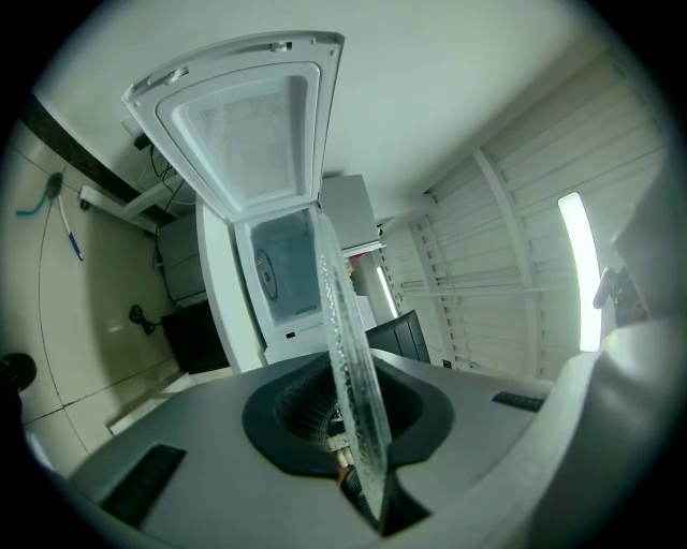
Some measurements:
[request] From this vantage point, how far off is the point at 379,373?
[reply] That's 7.7 cm.
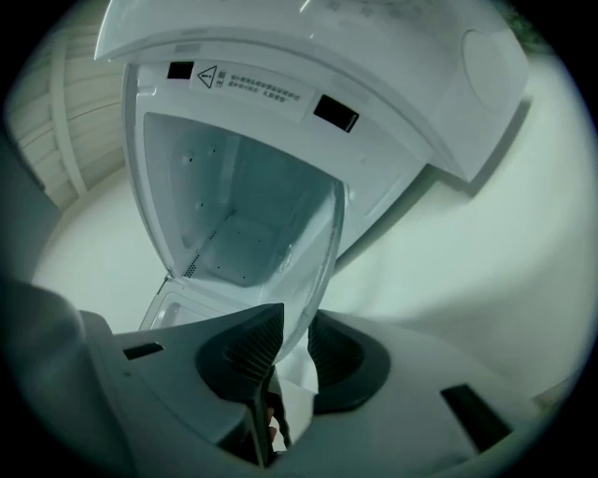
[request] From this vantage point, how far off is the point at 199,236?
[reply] That's 26.5 cm.
